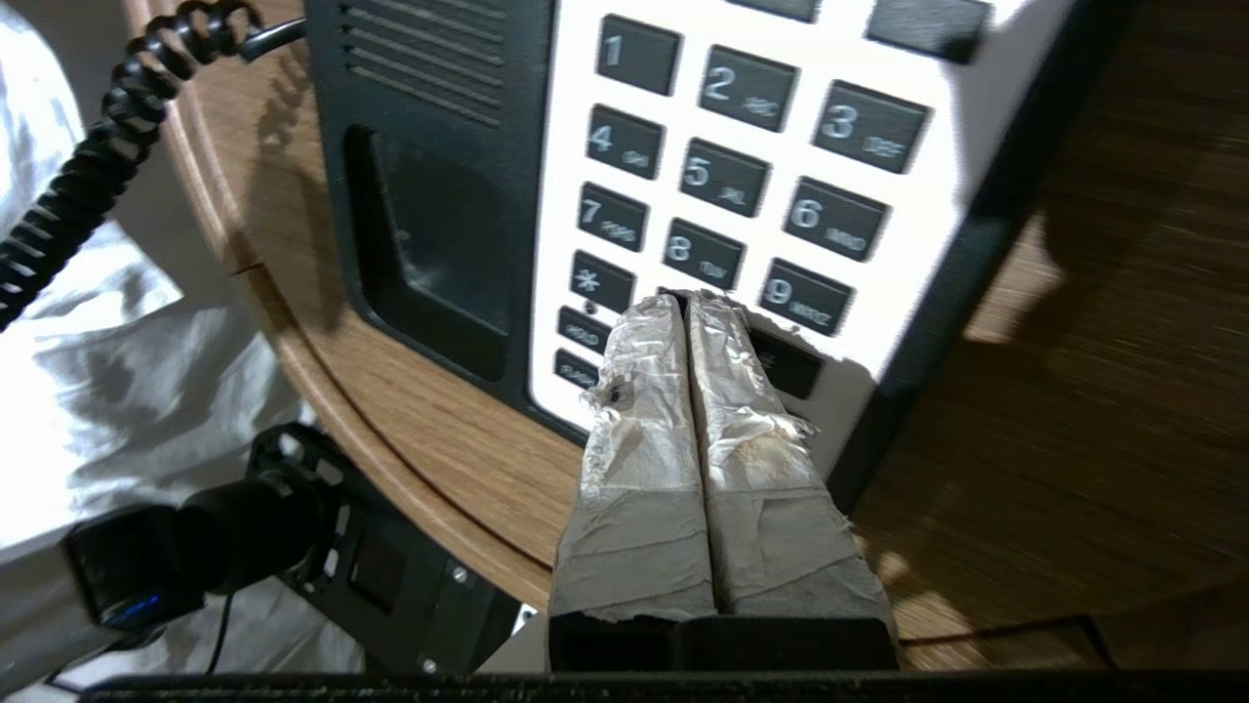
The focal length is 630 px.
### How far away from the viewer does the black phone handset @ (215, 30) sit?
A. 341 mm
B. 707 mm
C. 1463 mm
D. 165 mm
D

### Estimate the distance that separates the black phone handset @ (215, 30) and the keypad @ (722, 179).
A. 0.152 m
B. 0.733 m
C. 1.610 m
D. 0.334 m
A

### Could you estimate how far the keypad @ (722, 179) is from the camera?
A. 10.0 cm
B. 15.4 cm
A

